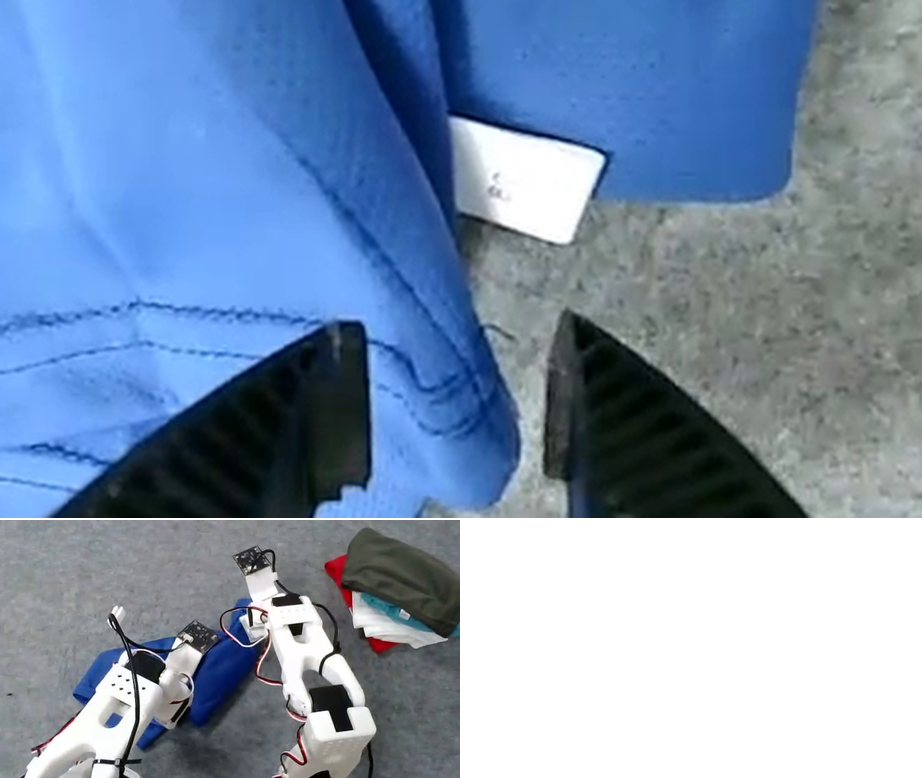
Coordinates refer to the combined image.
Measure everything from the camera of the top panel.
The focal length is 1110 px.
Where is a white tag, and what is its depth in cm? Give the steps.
Location: (526, 181)
Endpoints: (456, 162), (588, 200)
Apparent size = √((588 − 456)² + (200 − 162)²) = 137 px
True size ≈ 1.7 cm
Distance = focal length × true size / apparent size = 1110 × 1.7 / 137 = 13.8 cm
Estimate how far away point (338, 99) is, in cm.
12.8
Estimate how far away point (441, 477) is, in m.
0.156
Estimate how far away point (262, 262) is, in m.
0.150
